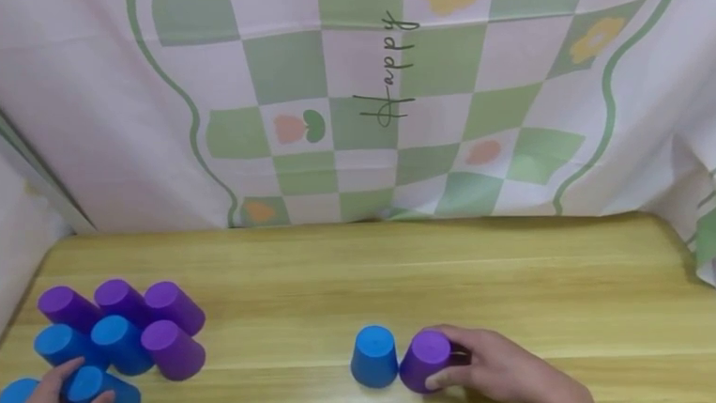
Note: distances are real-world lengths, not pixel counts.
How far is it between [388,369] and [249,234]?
1.159 ft

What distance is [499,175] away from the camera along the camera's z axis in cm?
66.0

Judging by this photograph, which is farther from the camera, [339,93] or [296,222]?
[296,222]

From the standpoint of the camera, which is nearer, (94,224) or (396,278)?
(396,278)

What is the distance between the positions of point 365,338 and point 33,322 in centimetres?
48.8

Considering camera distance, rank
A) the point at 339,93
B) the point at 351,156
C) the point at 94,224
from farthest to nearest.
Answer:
the point at 94,224
the point at 351,156
the point at 339,93

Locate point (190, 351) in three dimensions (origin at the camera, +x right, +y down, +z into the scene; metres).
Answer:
(-0.204, 0.202, 0.523)

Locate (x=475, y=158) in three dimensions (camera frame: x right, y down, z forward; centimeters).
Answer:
(16.7, -6.7, 65.6)

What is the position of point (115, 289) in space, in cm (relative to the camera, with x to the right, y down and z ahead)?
(-31.2, 12.5, 55.8)

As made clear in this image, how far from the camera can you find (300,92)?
0.539 metres

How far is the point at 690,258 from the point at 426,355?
0.472 metres

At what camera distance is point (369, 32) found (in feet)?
1.571

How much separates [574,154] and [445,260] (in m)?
0.236

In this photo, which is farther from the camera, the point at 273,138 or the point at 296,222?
the point at 296,222

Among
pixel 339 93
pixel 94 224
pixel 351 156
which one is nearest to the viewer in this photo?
pixel 339 93

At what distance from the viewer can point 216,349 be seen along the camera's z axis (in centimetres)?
57.9

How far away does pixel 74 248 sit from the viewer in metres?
0.718

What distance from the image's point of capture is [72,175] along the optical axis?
2.073ft

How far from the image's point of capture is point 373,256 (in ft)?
2.269

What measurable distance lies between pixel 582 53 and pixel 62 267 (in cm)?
78.8

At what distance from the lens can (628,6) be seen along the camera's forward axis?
0.485m

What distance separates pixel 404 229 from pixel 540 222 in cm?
21.8

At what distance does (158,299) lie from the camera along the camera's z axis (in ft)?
1.801
